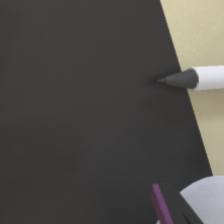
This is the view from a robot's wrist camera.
camera-to-spot at (x=133, y=3) distance	15.2 centimeters.
dist the spot at (x=133, y=3) to the spot at (x=144, y=216)	9.7 centimeters.
the spot at (x=205, y=211) observed depth	14.8 centimeters.
viewer distance to the spot at (x=149, y=80)	15.7 centimeters.
the spot at (x=147, y=188) distance from viewpoint	16.0 centimeters.
the spot at (x=221, y=87) camera distance	16.4 centimeters.
the spot at (x=104, y=34) distance from viewpoint	14.7 centimeters.
the spot at (x=144, y=216) distance to camera	16.0 centimeters.
